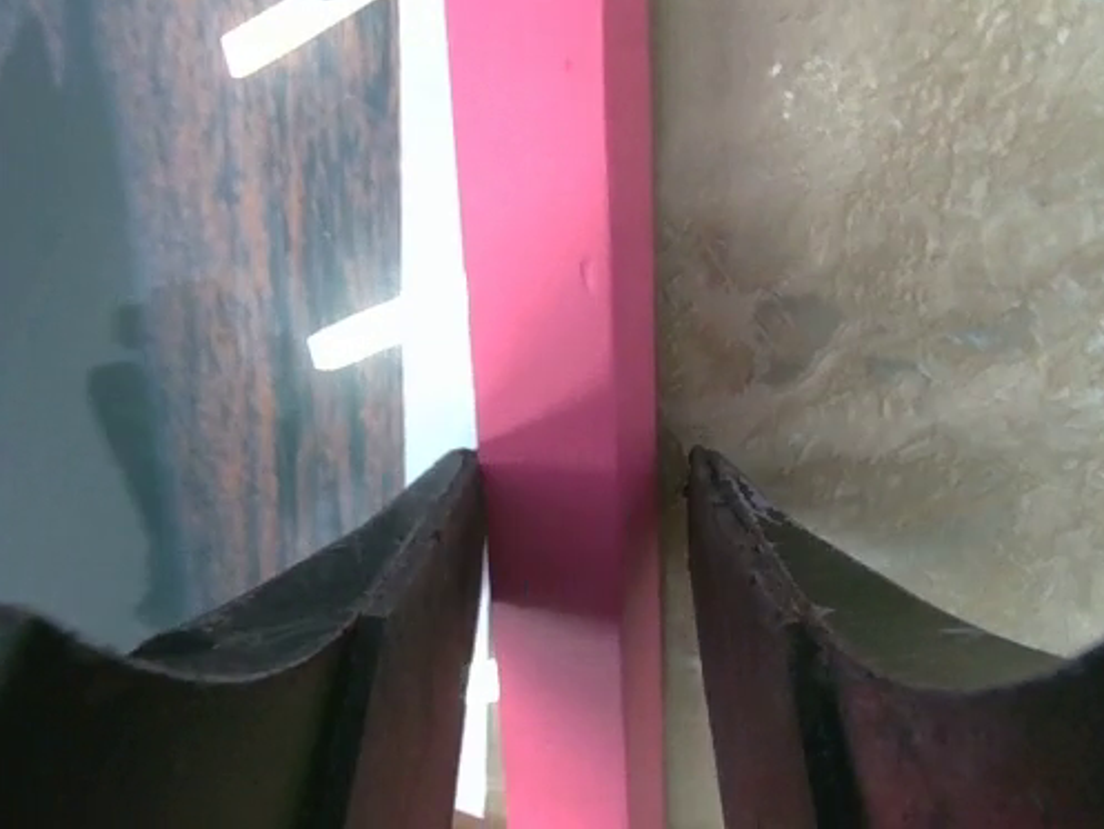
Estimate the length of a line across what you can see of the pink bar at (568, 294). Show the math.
Physical span ~ 2.4 cm
Edges: (469, 296), (651, 293)
Span in the image = sqrt((651 - 469)**2 + (296 - 293)**2) = 182 px
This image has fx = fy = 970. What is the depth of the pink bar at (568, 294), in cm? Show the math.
Distance = focal length * physical span / span in the image = 970 * 2.4 / 182 = 12.8 cm
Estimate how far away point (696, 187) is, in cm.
14.0
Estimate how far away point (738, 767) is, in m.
0.095
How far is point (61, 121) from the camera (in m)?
0.171
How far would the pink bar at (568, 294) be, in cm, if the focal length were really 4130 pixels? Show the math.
Distance = focal length * physical span / span in the image = 4130 * 2.4 / 182 = 54.5 cm
